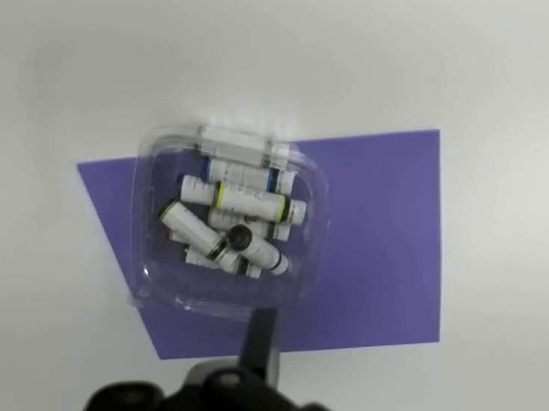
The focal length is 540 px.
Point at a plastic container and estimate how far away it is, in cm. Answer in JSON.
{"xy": [192, 291], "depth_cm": 58.1}
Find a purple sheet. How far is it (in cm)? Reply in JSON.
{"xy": [382, 237], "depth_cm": 53.5}
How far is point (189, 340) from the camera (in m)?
0.627
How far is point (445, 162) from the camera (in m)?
0.485
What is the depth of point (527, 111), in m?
0.456
